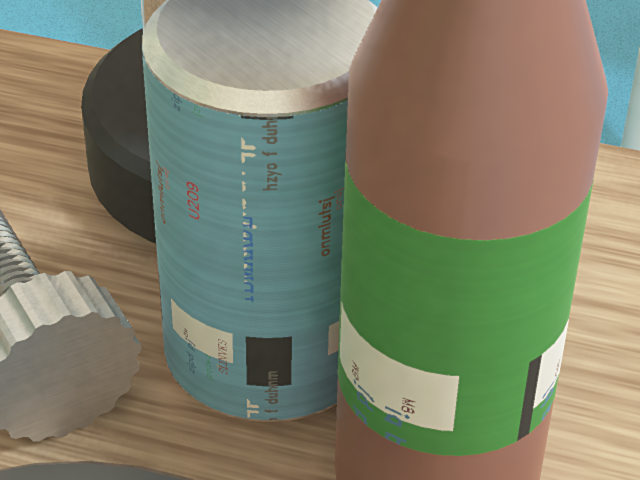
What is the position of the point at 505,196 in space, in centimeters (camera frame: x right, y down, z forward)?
(4.1, -1.0, 33.5)

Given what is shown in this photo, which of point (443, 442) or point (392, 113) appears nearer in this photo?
point (392, 113)

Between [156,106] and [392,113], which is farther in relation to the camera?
[156,106]

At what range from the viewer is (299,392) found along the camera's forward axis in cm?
44.1

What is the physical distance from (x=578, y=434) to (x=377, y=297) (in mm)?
114

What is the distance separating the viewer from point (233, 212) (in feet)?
1.30

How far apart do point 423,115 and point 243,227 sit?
8.5 cm

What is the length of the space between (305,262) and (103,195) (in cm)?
13.1

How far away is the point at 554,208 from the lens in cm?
34.4

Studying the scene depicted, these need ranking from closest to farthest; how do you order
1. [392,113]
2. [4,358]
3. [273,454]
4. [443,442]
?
[392,113], [443,442], [4,358], [273,454]

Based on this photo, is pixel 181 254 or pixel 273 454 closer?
pixel 181 254

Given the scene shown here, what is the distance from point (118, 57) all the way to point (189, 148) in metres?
0.16

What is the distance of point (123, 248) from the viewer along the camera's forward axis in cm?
51.0

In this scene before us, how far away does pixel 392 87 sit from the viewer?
13.04 inches

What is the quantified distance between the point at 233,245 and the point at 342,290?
0.112 ft

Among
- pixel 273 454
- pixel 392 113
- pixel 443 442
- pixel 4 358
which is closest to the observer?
pixel 392 113

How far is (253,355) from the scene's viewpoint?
42.9 centimetres

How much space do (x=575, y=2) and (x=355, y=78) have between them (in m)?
0.05

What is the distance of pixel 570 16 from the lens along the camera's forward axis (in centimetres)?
32.4

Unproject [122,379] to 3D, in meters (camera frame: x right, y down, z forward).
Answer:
(-0.058, 0.041, 0.445)

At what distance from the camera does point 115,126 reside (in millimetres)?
503

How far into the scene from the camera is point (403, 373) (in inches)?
14.86

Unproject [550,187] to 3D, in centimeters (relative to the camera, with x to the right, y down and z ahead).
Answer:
(5.2, -1.2, 33.8)
